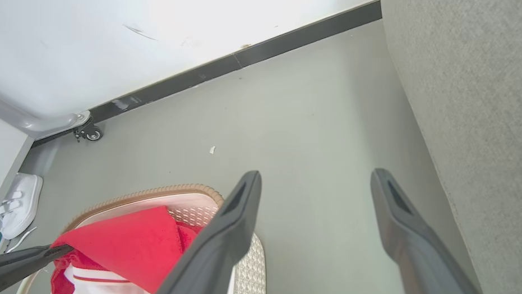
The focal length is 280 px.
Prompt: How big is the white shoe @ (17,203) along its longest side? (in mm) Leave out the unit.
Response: 170

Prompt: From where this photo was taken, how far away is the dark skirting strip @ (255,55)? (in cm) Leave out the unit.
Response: 65.3

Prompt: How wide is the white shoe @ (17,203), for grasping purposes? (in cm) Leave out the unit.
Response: 7.7

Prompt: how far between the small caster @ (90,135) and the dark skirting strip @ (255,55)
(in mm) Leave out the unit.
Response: 483

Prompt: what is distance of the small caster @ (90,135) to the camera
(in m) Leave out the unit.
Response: 0.710

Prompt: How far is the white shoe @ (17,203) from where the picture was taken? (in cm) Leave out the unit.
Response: 64.3

